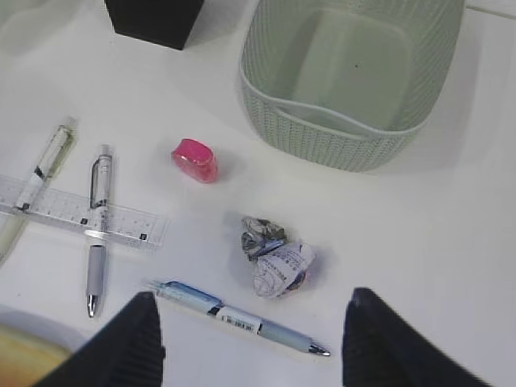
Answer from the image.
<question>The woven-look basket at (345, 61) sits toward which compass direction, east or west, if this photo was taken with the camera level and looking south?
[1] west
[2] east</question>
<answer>[1]</answer>
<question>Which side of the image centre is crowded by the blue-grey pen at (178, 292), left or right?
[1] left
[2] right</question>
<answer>[1]</answer>
